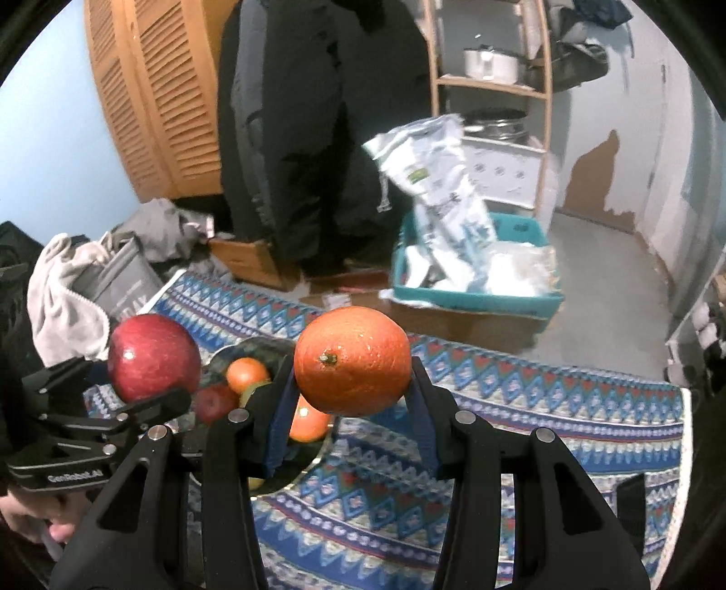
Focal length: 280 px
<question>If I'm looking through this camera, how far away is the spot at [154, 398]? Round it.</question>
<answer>12 cm</answer>
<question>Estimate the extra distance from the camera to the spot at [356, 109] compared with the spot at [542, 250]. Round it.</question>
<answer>7 cm</answer>
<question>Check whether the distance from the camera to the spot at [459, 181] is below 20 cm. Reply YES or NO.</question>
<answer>NO</answer>
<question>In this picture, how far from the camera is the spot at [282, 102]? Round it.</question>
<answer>44 cm</answer>
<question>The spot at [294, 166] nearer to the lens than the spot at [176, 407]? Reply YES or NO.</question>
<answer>NO</answer>
